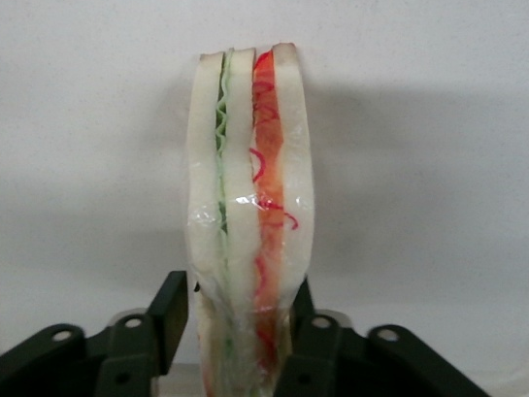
Q: need the TCP aimed at the sandwich at 250,221, camera frame up or down?
A: up
Q: what depth is the sandwich at 250,221 at
(Unit: cm) A rough figure will do. Digits only.
A: 14
